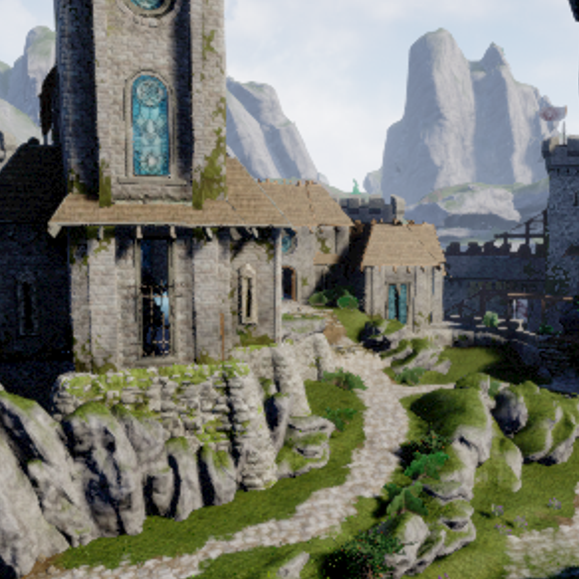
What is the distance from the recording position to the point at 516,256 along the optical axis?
7230cm

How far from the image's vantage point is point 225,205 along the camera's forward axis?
26.5 meters

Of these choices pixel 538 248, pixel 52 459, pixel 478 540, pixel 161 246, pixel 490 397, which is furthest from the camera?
pixel 538 248

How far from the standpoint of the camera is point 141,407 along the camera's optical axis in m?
25.6

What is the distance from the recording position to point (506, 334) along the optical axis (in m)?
50.6

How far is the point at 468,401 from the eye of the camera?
32.4 metres

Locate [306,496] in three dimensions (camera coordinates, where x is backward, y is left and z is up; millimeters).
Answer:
(-25458, -781, -8368)

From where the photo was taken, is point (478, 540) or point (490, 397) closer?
point (478, 540)

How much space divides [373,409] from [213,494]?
1241cm

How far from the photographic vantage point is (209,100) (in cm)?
2610

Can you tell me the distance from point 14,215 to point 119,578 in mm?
14311

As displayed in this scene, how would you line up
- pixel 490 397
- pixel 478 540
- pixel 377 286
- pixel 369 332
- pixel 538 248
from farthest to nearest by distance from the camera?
pixel 538 248
pixel 377 286
pixel 369 332
pixel 490 397
pixel 478 540

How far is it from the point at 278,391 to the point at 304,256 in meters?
21.2

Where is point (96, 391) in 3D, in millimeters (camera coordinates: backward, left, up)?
(-25048, 7083, -3889)

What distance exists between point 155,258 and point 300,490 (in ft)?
109

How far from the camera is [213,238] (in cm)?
2627

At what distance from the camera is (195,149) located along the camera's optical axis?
25.5 m

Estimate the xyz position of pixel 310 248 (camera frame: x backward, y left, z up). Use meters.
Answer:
(-50.20, -1.87, 3.12)

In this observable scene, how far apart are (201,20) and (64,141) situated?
6.83m

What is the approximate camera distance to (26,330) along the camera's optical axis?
89.6ft

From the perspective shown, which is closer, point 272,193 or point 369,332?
point 369,332

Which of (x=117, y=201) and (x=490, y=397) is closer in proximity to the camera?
(x=117, y=201)

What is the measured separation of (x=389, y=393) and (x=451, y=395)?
16.7ft
